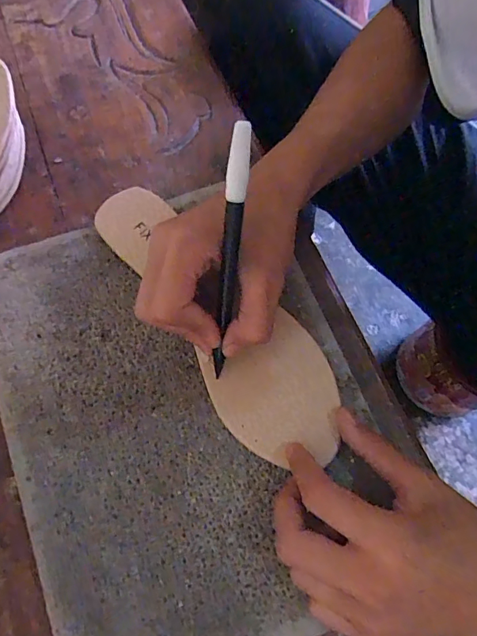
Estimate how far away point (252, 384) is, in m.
0.300
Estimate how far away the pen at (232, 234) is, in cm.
25.0
